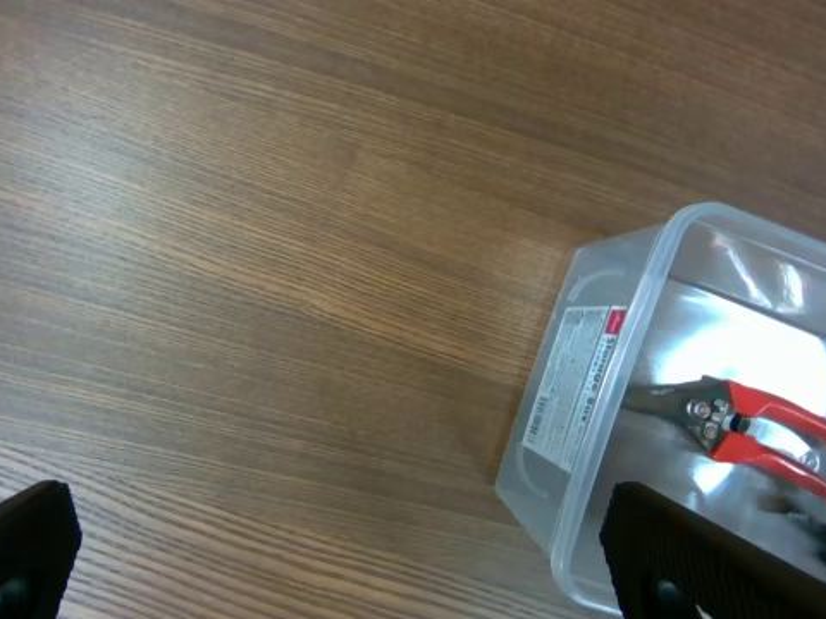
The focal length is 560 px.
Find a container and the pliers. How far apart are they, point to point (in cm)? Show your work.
Container: pixel (713, 294), depth: about 35.0 cm
Pliers: pixel (709, 404), depth: about 34.2 cm
Offset across the image: about 6.9 cm
Depth offset = 35.0 - 34.2 = 0.8 cm
Distance = sqrt(offset across the image^2 + depth offset^2) = sqrt(6.9^2 + 0.8^2) = 6.9 cm
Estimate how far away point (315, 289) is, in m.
0.318
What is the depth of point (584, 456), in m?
0.241
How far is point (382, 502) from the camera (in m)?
0.329
